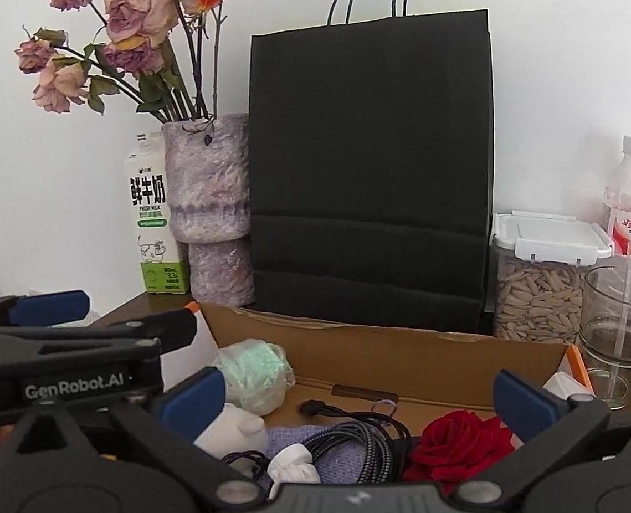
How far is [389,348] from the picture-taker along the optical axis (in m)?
0.315

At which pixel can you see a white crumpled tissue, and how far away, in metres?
(296,467), 0.225 metres

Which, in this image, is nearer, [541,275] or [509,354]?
[509,354]

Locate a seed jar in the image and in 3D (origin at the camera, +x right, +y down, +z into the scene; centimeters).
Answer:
(540, 284), at (20.4, 2.4, 33.5)

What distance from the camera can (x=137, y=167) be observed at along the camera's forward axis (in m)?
0.529

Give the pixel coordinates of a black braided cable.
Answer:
(354, 445)

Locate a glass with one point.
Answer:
(626, 334)

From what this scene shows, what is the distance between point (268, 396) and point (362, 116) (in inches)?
10.21

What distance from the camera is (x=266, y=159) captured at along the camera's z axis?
42.7 centimetres

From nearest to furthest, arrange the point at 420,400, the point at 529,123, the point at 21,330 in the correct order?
1. the point at 21,330
2. the point at 420,400
3. the point at 529,123

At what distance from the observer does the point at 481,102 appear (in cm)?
30.3

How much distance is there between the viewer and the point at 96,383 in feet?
0.370

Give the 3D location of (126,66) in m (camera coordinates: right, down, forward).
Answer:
(-0.203, -0.199, 0.369)

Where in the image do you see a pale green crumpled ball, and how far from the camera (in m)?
[255,373], 0.303 m

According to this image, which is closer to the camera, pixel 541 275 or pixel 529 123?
pixel 541 275

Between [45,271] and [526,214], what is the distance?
1.133 metres

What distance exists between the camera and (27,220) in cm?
94.3

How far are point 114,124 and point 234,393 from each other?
595 mm

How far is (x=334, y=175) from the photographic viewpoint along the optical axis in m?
0.400

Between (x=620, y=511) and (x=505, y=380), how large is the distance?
0.252ft

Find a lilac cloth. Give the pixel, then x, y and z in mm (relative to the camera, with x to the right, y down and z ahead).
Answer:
[329,467], at (6, 129, 231)

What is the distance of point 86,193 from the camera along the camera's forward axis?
766 mm

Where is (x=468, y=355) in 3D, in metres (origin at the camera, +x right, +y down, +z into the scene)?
(0.115, 0.076, 0.292)
